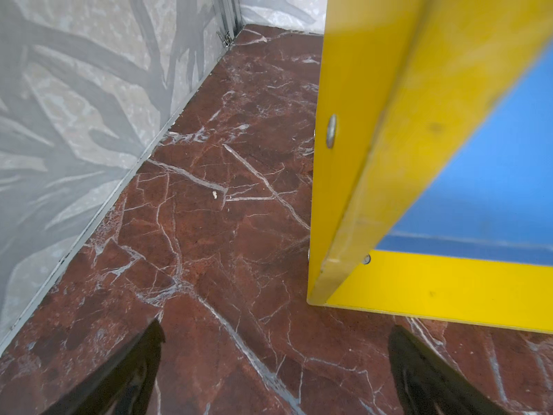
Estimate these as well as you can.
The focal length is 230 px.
what is distance of pixel (x=165, y=178) to the camera
Answer:
253 mm
Say the depth of pixel (x=178, y=178).
Answer:
252 mm
What's the distance to pixel (x=55, y=117) from the camera position?
Answer:
227 mm
Quick one: depth of pixel (x=537, y=375)?
Answer:
157 mm
In this picture, how far from the camera is pixel (x=180, y=180)?
Answer:
251 mm
Pixel (x=150, y=362) and pixel (x=142, y=241): which one is nearer to the camera?
Answer:
pixel (x=150, y=362)
